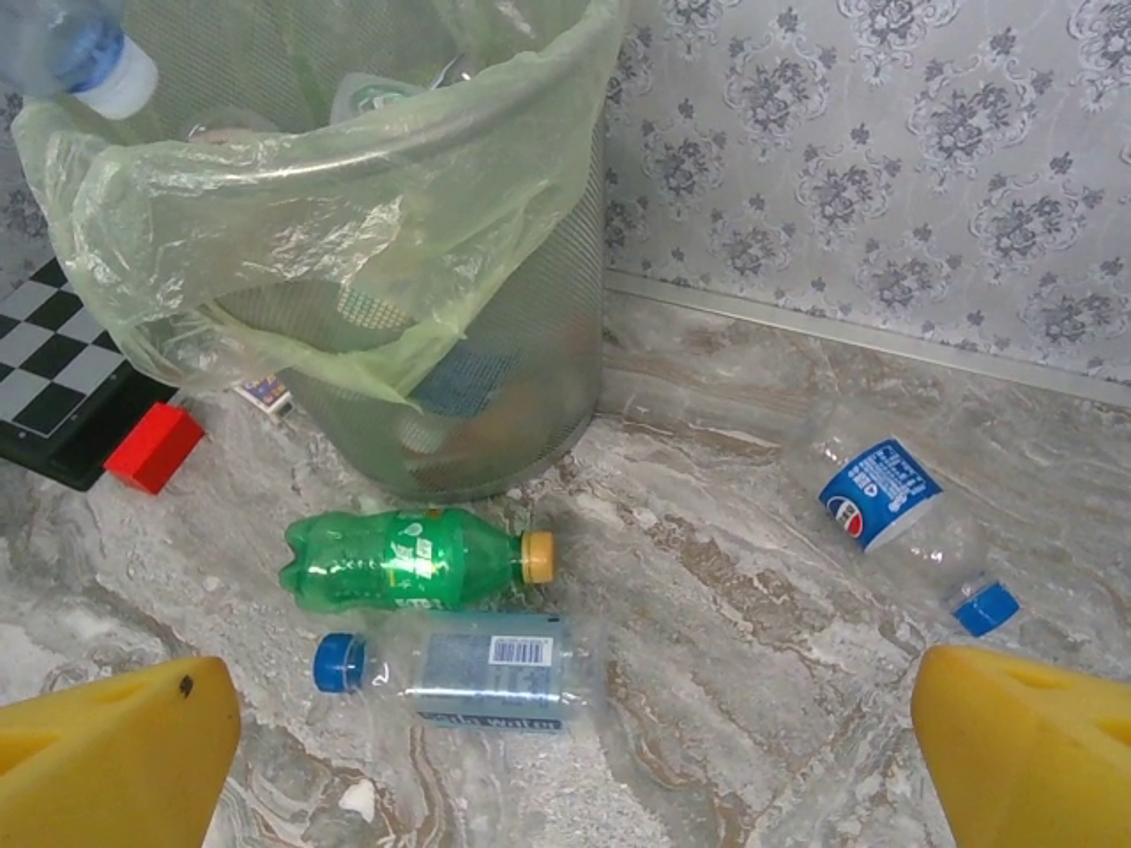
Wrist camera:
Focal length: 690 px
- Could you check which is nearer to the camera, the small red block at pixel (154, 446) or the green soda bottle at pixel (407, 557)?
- The green soda bottle.
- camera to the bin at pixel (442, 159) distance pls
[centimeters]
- 24.1 centimeters.
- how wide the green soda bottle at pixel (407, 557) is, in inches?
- 2.2 inches.
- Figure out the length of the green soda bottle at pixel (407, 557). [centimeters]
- 15.6 centimeters.
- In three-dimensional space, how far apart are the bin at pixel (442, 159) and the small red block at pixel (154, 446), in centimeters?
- 37.3 centimeters.
